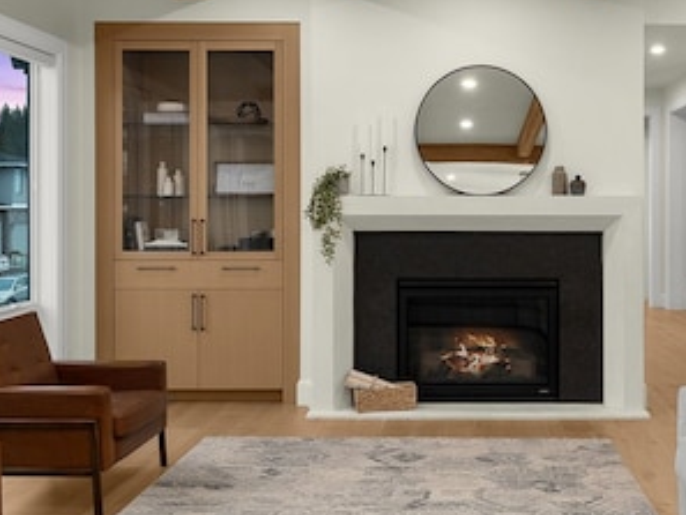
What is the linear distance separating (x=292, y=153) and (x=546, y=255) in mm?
1775

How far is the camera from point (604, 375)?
5069mm

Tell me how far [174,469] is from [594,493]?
202cm

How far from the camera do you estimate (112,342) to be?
5683 millimetres

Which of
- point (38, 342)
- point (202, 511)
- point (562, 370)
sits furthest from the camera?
point (562, 370)

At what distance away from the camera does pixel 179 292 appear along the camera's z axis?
5.60 m

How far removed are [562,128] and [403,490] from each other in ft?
8.17

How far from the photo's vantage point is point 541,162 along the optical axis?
198 inches

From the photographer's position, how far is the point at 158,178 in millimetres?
5665

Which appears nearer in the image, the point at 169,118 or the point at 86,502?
the point at 86,502

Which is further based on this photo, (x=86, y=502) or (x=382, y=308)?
(x=382, y=308)

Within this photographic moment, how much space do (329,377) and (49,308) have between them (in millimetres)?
1855

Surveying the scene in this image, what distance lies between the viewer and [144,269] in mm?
5635

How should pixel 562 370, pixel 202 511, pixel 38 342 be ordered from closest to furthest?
pixel 202 511
pixel 38 342
pixel 562 370

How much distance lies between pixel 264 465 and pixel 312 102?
2.24 metres

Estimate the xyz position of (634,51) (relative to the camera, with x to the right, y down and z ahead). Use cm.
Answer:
(183, -130, 490)

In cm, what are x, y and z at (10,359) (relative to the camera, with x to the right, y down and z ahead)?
(-148, 45, 405)

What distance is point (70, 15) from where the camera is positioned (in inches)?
218

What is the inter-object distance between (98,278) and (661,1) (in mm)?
4062

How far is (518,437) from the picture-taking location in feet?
15.0

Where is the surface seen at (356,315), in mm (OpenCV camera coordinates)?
(106, 366, 5339)

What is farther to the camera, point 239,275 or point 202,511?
point 239,275

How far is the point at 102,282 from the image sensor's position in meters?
5.67
